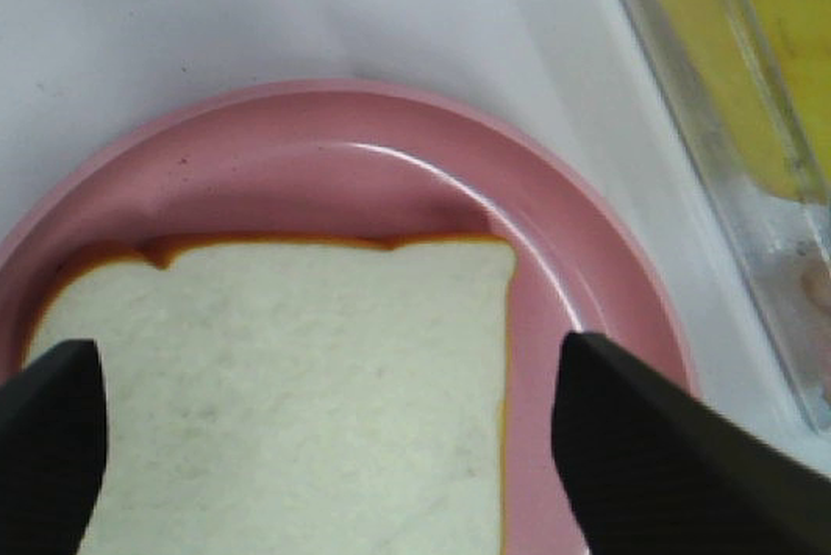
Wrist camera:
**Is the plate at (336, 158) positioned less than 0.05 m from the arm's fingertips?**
no

